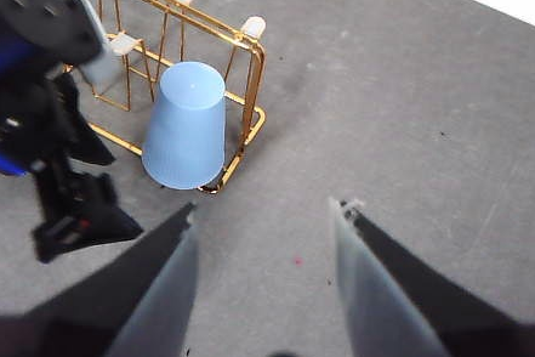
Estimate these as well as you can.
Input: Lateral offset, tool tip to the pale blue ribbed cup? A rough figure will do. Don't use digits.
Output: left: eight centimetres
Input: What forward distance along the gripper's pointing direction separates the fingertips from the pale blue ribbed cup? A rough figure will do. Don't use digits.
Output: thirty-one centimetres
